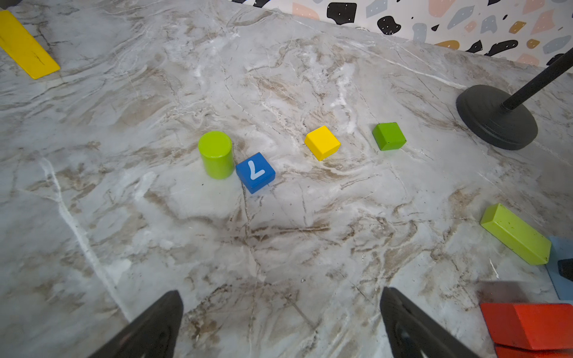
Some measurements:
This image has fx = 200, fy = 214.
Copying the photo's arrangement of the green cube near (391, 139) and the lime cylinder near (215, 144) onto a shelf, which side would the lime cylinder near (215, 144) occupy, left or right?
left
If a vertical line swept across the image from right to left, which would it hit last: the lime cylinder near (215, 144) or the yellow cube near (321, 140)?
the lime cylinder
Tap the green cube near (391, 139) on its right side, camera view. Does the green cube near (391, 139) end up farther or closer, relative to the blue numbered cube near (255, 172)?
closer
